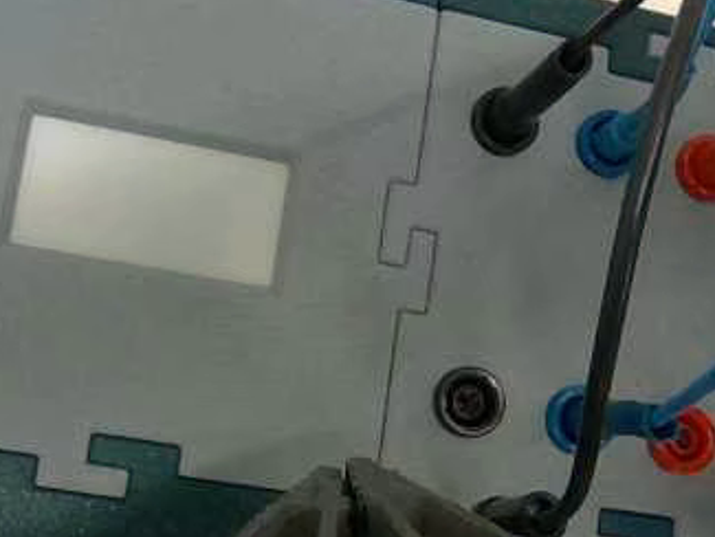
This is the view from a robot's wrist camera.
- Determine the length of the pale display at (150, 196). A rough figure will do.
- Approximately 5 cm
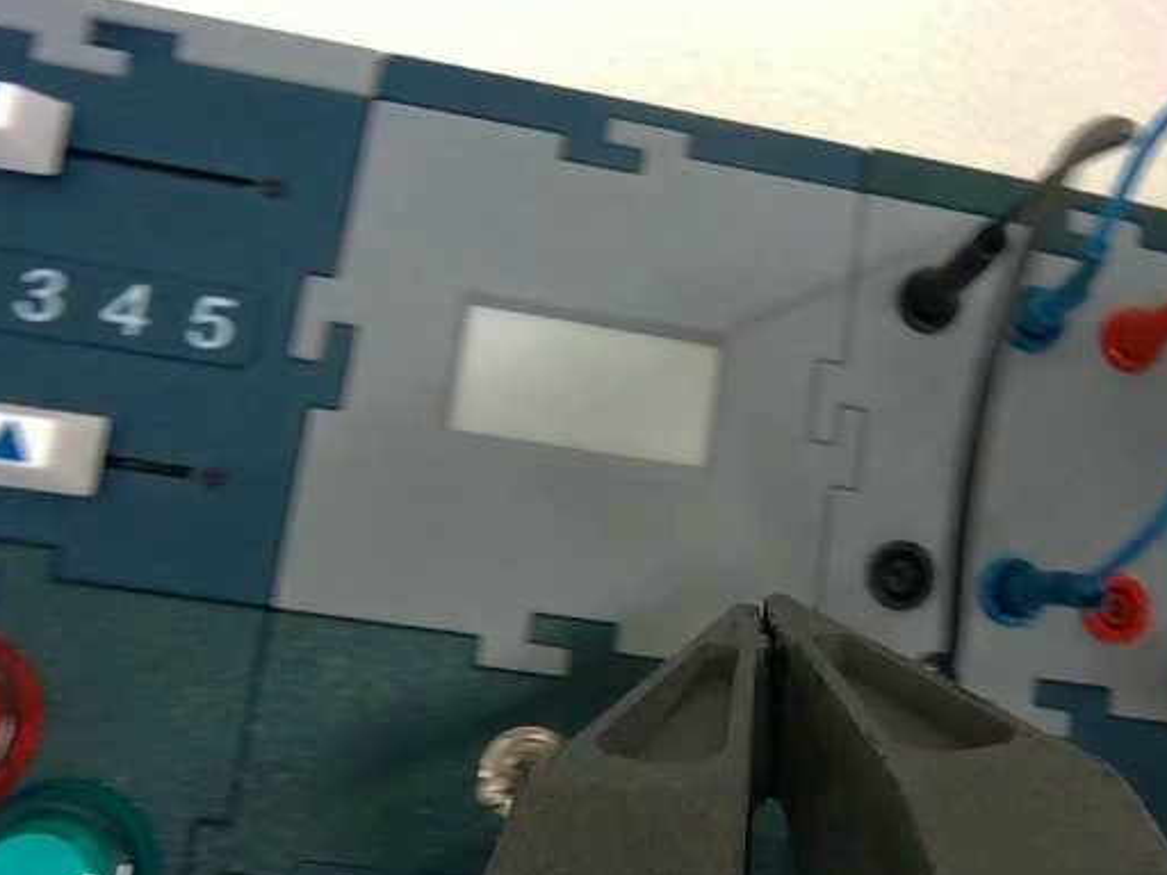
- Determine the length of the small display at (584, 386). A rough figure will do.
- Approximately 5 cm
